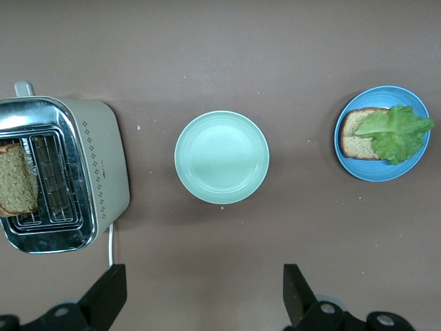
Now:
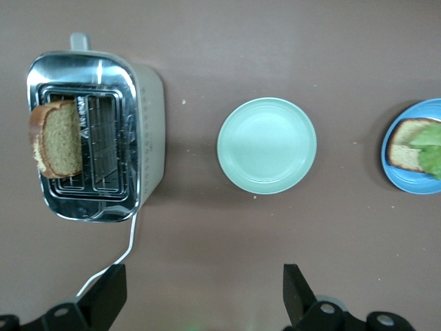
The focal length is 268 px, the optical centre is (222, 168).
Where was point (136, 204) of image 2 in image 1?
[93, 230]
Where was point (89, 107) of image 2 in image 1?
[34, 147]
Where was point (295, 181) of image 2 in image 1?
[257, 187]
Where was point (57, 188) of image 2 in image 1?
[17, 225]
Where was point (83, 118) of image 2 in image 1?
[29, 158]
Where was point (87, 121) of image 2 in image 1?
[34, 160]
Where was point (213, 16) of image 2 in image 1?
[151, 45]
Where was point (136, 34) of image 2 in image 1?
[85, 73]
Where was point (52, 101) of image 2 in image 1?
out of view
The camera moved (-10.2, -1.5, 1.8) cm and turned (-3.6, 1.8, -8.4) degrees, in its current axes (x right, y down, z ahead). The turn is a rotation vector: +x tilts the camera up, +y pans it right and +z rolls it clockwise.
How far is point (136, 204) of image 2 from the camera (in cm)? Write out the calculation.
Same point in image 1: (93, 230)
Lens distortion: small
With the camera's turn undone = (93, 230) rotated by (3.6, -1.8, 8.4) degrees = (77, 193)
Disparity in x = 77 − 136 = -59 px
Pixels from centre = 77 − 222 = -145 px
Depth = (focal length × move right − pixels from centre × move ahead) ÷ disparity = (268 × (-10.2) − (-145) × 1.8) ÷ (-59) = (-2733.6 − (-261)) ÷ (-59) = -2472.6 ÷ (-59) = 41.9 cm
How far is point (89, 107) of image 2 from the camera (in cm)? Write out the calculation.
Same point in image 1: (34, 147)
Lens distortion: small
With the camera's turn undone = (34, 147) rotated by (3.6, -1.8, 8.4) degrees = (26, 100)
Disparity in x = 26 − 89 = -63 px
Pixels from centre = 26 − 222 = -196 px
Depth = (focal length × move right − pixels from centre × move ahead) ÷ disparity = (268 × (-10.2) − (-196) × 1.8) ÷ (-63) = (-2733.6 − (-352.8)) ÷ (-63) = -2380.8 ÷ (-63) = 37.8 cm
